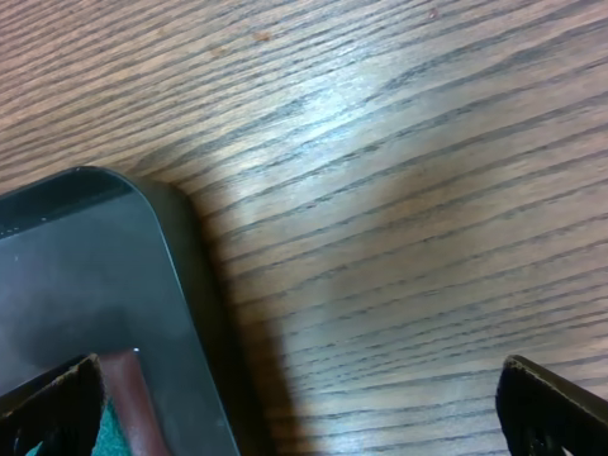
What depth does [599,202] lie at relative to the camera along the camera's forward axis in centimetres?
14.8

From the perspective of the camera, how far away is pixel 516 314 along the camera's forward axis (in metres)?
0.159

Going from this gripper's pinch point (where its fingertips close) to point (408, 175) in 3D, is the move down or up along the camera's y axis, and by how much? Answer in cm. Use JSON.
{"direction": "up", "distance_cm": 5.5}

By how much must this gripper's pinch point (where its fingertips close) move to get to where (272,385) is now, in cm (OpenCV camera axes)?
(-1.2, 3.5, 8.5)

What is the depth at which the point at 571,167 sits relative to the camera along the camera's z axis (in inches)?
5.81

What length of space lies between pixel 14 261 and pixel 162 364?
84 mm

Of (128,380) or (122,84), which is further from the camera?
(128,380)

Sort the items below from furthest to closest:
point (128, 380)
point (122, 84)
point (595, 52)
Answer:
point (128, 380)
point (122, 84)
point (595, 52)

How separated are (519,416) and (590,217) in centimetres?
9.6

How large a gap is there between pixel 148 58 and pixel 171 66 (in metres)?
0.010

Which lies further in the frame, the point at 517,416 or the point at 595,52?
the point at 595,52

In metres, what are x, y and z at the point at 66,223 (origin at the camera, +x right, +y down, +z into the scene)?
(-0.105, -0.002, 0.180)

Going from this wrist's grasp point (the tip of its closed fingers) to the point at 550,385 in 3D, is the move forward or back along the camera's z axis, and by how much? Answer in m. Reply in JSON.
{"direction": "back", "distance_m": 0.018}

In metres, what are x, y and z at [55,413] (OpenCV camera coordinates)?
(-0.047, 0.035, 0.077)

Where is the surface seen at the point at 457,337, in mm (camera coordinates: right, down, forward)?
(61, 44, 164)

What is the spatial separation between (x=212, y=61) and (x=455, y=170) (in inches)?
4.06

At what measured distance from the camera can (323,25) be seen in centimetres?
15.3

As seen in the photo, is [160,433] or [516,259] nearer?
[516,259]

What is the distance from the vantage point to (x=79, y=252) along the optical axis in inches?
7.13

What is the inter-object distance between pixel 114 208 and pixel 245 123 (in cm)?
6.8

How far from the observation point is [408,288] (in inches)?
6.45

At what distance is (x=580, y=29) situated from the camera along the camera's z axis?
0.140m

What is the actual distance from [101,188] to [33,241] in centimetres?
5.1

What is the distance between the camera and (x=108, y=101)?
0.171 metres

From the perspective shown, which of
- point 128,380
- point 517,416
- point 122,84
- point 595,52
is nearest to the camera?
point 517,416

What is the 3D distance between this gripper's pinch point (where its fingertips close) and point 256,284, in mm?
81

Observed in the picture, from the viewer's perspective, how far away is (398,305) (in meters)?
0.166
